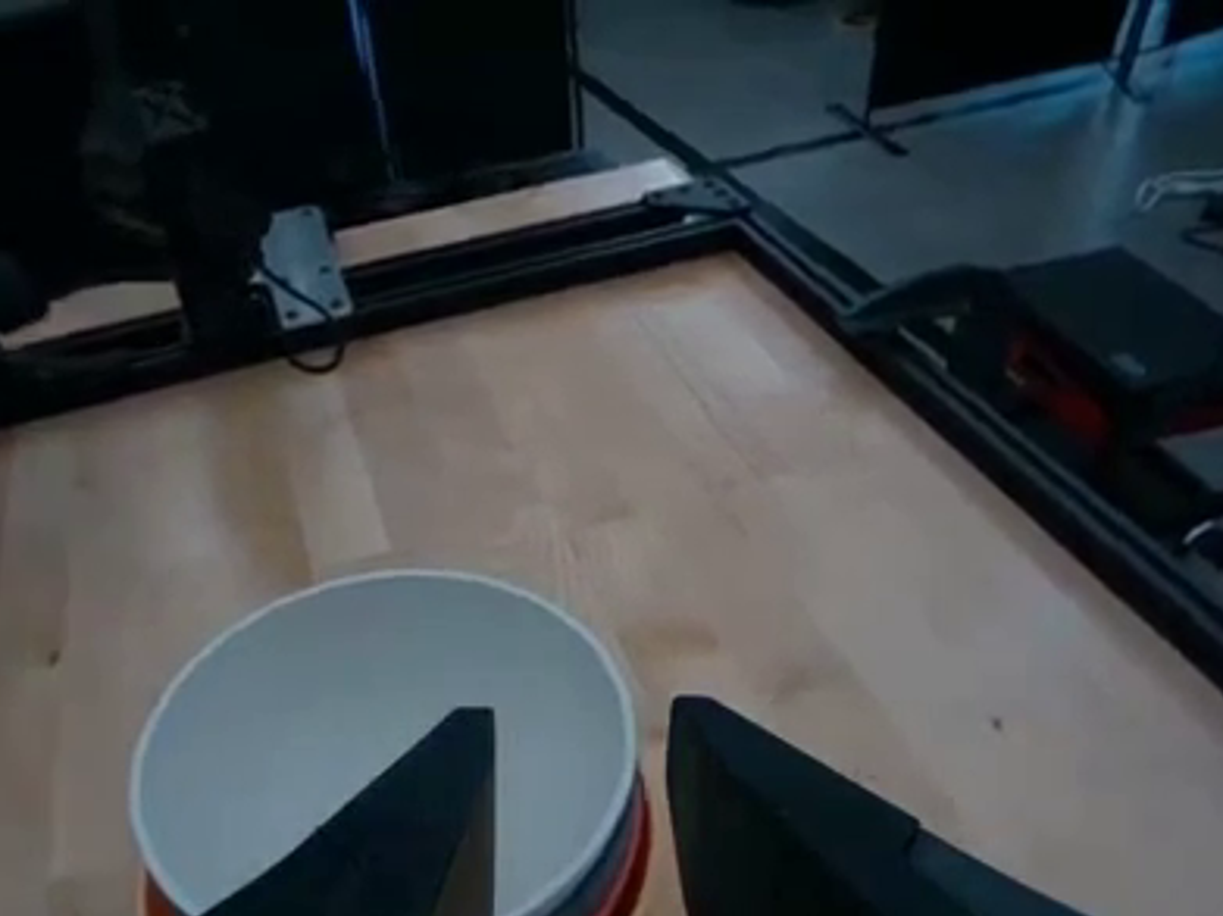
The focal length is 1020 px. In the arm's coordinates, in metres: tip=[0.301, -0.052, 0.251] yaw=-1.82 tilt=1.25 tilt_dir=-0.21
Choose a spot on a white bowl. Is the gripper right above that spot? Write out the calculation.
White bowl: at (333, 676)
Where the gripper would land: below the image
Gap right in the image ~ -0.079 m
Gap up in the image ~ 0.175 m
Image right, in the arm's axes = (cos(yaw), sin(yaw)) = (cos(-1.82), sin(-1.82)) = (-0.247, -0.969)
Image up, in the arm's axes = (-sin(yaw), cos(yaw)) = (0.969, -0.247)
Move = gap right * image right + gap up * image up = -0.079 * (-0.247, -0.969) + 0.175 * (0.969, -0.247) = (0.189, 0.033) m
New position = tip + move = (0.301, -0.052) + (0.189, 0.033) = (0.490, -0.019) m
Distance to move = sqrt(0.189**2 + 0.033**2) = 0.192 m
Lined up (within 0.02 m)? 0.192 >= 0.02, so no
